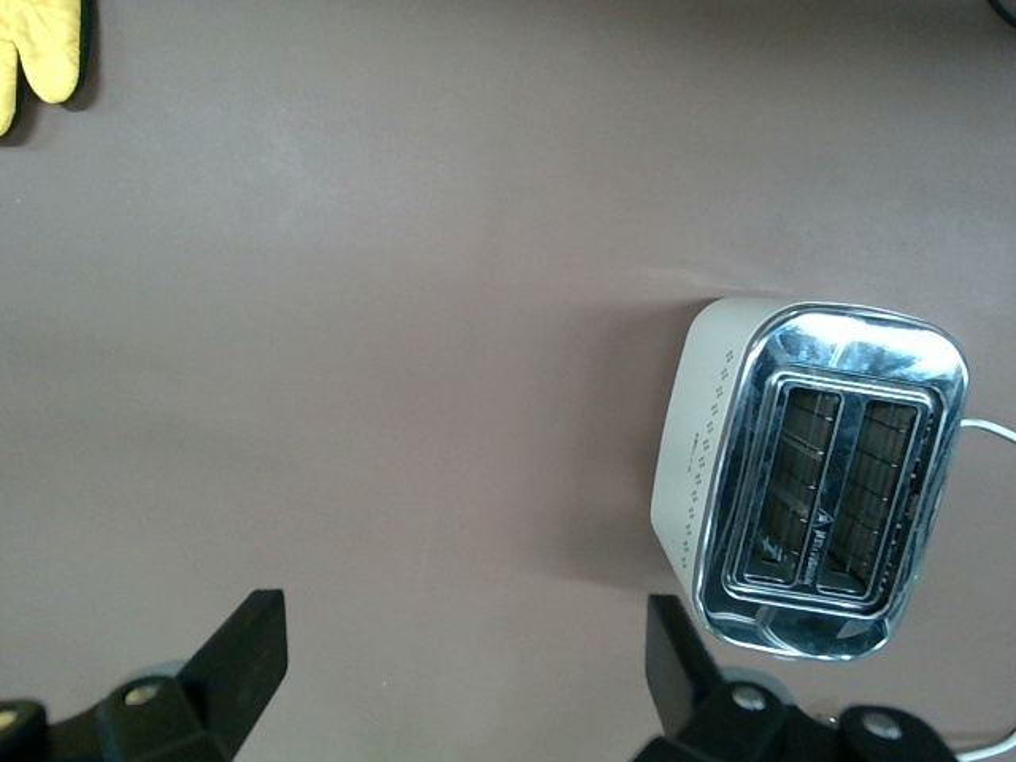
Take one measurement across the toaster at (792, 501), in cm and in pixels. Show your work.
True size ~ 24.2 cm
Endpoints: (756, 648), (841, 306)
Size in pixels = sqrt((841 - 756)**2 + (648 - 306)**2) = 352 px
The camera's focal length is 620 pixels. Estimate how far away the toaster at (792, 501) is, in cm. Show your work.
Depth = focal length * true size / size in pixels = 620 * 24.2 / 352 = 42.6 cm
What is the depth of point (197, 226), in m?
0.568
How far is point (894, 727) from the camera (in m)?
0.093
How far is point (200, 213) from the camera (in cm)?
56.6
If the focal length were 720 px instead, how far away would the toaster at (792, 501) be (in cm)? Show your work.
Depth = focal length * true size / size in pixels = 720 * 24.2 / 352 = 49.5 cm
